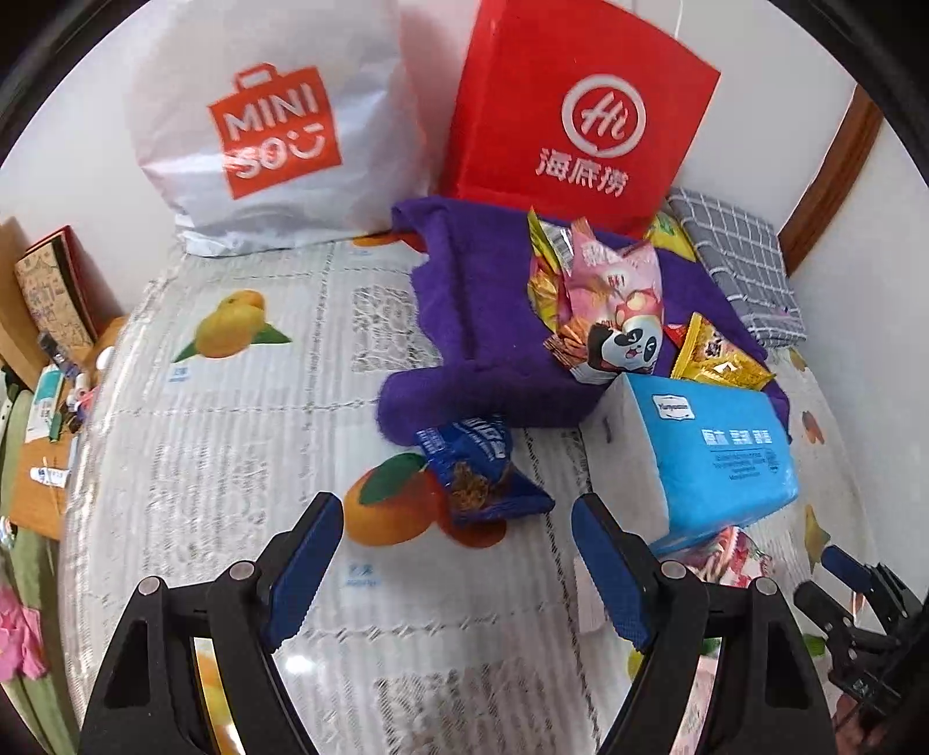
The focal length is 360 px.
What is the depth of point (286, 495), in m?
0.159
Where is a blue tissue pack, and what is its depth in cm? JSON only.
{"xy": [685, 460], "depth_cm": 14.4}
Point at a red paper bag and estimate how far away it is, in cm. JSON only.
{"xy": [579, 108], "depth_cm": 21.3}
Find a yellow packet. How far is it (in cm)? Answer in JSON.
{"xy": [708, 358], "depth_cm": 23.6}
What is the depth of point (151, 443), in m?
0.152
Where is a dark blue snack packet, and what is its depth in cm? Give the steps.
Pixel: (469, 452)
Edges: (463, 420), (506, 518)
Apparent size = sqrt((506 - 463)^2 + (518 - 420)^2) = 107 px
True size ≈ 5.4 cm
Depth = focal length * true size / apparent size = 360 * 5.4 / 107 = 18.2 cm
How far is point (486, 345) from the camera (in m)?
0.230
